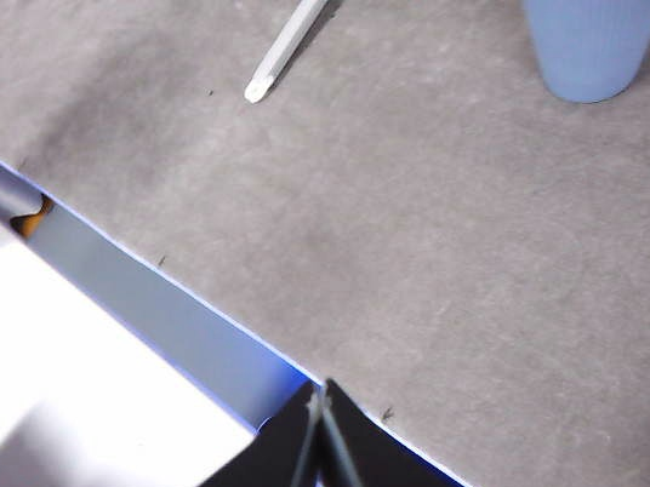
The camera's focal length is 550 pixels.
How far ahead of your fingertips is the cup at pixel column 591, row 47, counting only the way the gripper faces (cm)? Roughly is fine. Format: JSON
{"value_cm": 20}

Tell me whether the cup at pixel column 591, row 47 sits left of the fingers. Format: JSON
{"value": false}

